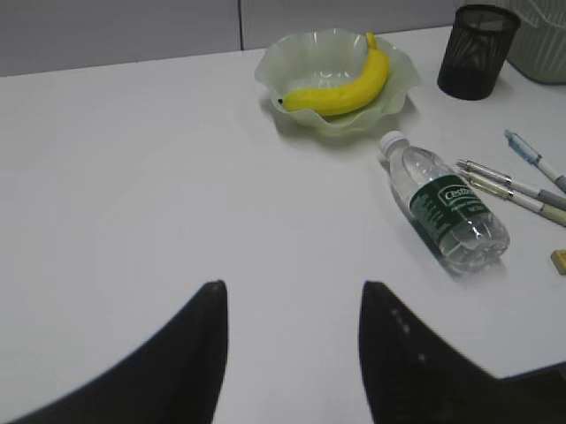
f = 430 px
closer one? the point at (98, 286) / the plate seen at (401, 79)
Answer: the point at (98, 286)
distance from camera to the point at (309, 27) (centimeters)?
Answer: 71 cm
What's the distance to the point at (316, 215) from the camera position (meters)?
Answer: 0.46 m
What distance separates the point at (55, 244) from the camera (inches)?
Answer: 17 in
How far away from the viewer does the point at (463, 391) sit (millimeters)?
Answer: 70 mm
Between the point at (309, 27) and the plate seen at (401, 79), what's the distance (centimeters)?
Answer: 22 cm
